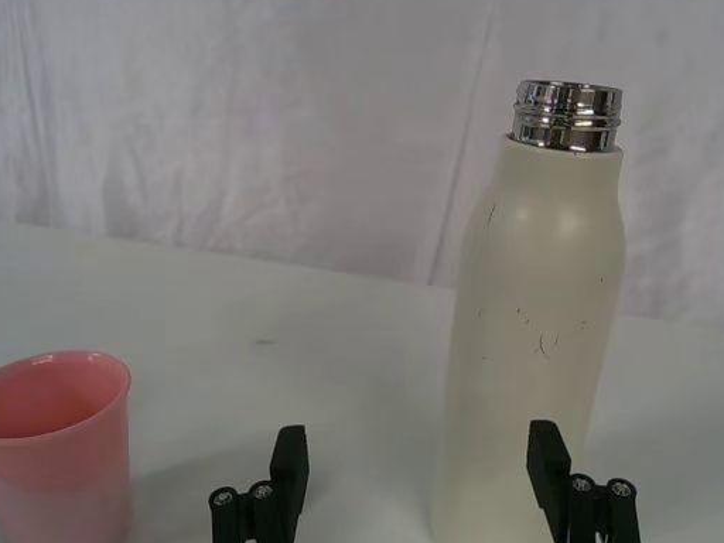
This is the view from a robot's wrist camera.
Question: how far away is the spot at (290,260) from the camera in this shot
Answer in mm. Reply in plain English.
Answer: The distance from the camera to the spot at (290,260) is 676 mm.

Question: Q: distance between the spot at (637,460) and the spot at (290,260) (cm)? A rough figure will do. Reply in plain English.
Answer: distance from the spot at (637,460) to the spot at (290,260) is roughly 44 cm

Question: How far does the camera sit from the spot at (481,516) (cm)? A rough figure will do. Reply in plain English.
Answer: The estimated depth of the spot at (481,516) from the camera is 25 cm.

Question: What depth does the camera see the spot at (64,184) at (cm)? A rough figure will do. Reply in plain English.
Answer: In camera coordinates, the spot at (64,184) has a depth of 73 cm.

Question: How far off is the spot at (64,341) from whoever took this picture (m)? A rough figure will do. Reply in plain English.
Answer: The z-distance from the camera to the spot at (64,341) is 0.45 m.

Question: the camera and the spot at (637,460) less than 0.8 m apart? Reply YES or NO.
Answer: YES.

